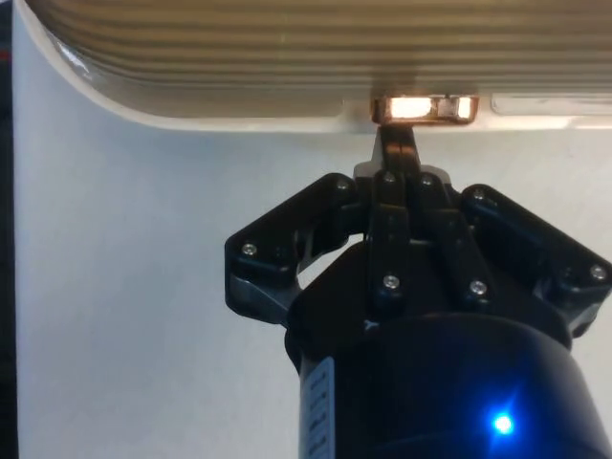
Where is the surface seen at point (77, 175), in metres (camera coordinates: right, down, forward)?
(-0.170, -0.048, 0.433)

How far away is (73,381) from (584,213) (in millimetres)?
432

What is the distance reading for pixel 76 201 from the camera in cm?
44.0

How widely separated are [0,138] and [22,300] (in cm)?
13.0

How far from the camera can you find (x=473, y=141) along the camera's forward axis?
1.363 feet

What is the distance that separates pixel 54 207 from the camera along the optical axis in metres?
0.443

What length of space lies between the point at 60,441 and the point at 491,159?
0.438m

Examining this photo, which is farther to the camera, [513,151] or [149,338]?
[149,338]

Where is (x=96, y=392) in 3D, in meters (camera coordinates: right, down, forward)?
(-0.181, 0.131, 0.503)

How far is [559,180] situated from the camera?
425 mm

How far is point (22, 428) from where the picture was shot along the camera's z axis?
518 millimetres

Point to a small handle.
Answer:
(423, 107)

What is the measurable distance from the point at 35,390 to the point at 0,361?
39 mm

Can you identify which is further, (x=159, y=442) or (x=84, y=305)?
(x=159, y=442)

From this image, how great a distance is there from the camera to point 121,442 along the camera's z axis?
52.2 centimetres

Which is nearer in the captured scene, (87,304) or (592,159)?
(592,159)

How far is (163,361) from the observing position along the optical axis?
0.489m

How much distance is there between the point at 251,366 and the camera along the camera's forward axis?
1.606 ft
